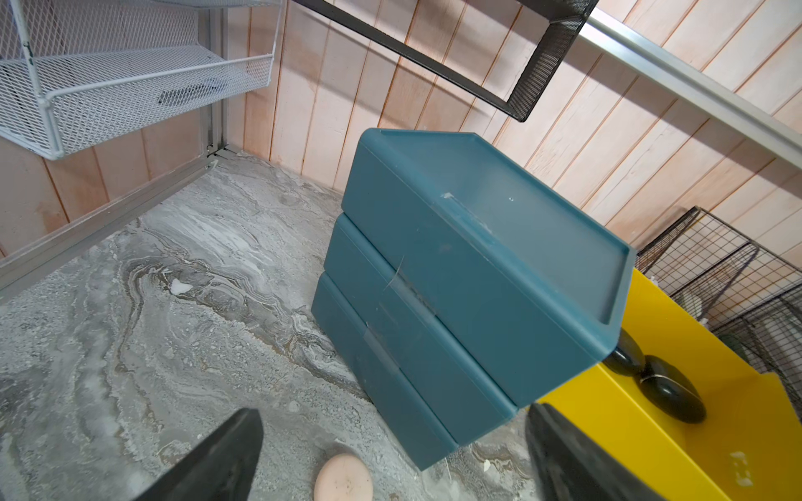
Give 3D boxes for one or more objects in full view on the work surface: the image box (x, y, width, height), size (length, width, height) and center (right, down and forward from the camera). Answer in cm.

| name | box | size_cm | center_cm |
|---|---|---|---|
| teal plastic drawer unit | [324, 215, 194, 230] | [19.2, 1.3, 14.7] | [-1.9, 9.0, 25.9] |

